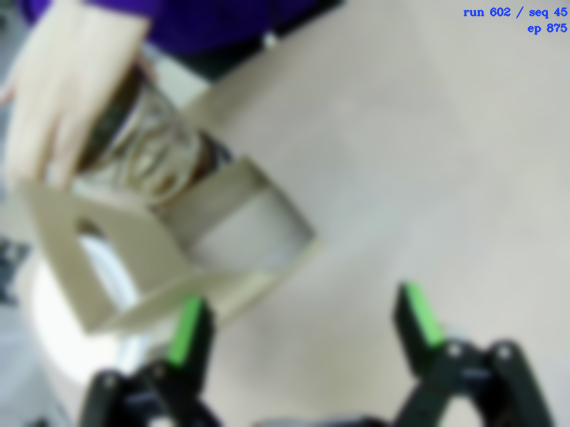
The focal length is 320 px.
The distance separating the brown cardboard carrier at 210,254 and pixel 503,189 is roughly 315 mm.
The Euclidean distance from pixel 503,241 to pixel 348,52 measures 272 mm.
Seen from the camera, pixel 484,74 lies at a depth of 307 mm.
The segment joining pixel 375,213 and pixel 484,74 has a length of 224 mm.
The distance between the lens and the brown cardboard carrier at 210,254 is 328 mm.
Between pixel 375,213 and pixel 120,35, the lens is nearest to pixel 120,35.
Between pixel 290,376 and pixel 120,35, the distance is 310 mm.
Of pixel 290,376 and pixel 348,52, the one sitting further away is pixel 348,52.
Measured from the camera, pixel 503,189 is 282 mm away.
